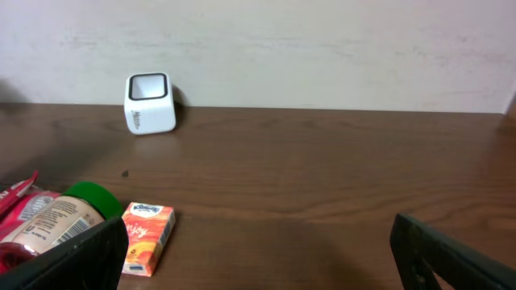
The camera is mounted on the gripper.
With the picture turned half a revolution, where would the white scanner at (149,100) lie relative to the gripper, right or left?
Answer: right
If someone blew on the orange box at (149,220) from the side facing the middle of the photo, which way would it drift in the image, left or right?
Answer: left
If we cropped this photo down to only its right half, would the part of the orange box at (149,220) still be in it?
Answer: no
